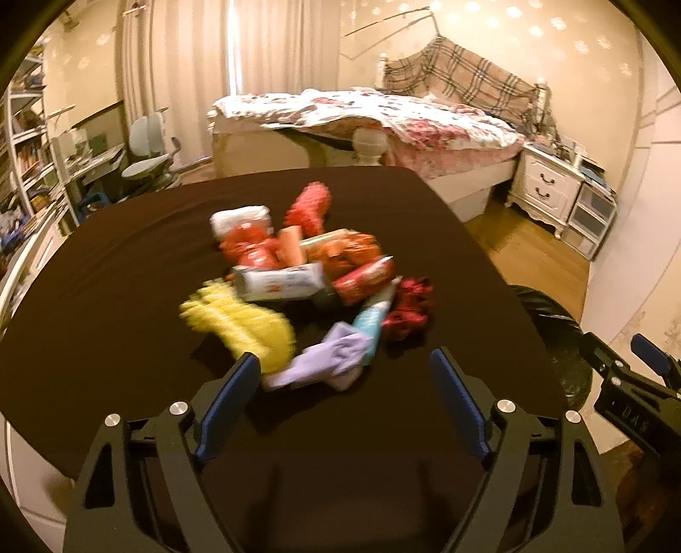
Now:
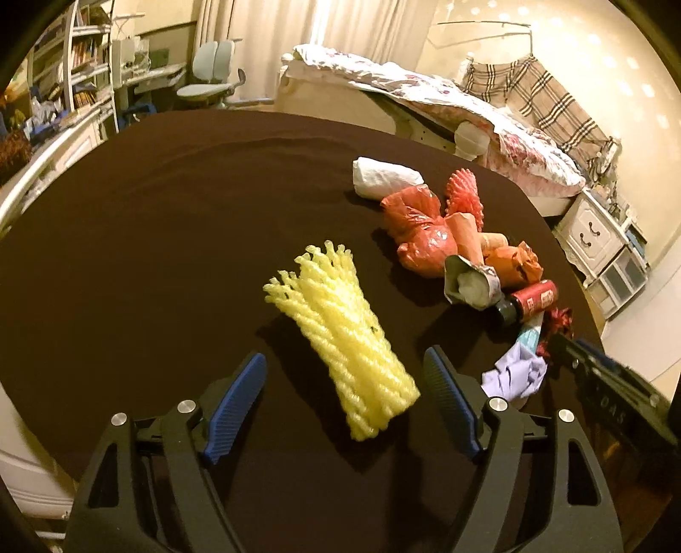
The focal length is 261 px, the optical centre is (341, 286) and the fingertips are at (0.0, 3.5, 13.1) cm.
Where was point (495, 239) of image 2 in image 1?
[333, 237]
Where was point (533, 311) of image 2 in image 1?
[360, 290]
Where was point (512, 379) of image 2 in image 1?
[304, 361]
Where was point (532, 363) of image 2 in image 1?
[341, 341]
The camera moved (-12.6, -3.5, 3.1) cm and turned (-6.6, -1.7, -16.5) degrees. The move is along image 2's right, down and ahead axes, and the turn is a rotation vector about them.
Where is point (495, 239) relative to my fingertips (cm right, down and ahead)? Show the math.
Match in image 1: (333, 237)
Lens distortion: too large to triangulate
Estimated depth ≈ 19.9 cm
Right of the camera ≈ 13.6 cm
Down from the camera ≈ -4.1 cm
Offset = (right, down, depth) - fingertips = (13.6, -4.1, 19.9) - (0.0, 3.5, 13.1) = (13.6, -7.6, 6.8) cm
Would closing now pinch that exact spot? no
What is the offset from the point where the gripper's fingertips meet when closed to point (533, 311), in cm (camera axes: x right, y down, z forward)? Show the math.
Match in image 1: (360, 290)
Lens distortion: too large to triangulate
Estimated depth ≈ 15.5 cm
Right of the camera ≈ 14.4 cm
Down from the camera ≈ 1.9 cm
Offset = (right, down, depth) - fingertips = (14.4, 1.9, 15.5) - (0.0, 3.5, 13.1) = (14.4, -1.6, 2.4) cm
Would closing now pinch that exact spot? no
